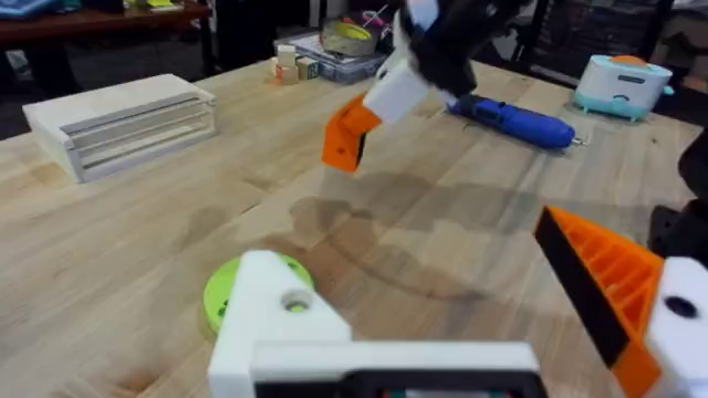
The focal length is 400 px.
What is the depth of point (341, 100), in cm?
69.1
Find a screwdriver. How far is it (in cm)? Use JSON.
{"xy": [516, 119], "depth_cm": 62.8}
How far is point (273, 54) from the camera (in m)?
2.55
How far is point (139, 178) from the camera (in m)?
0.46
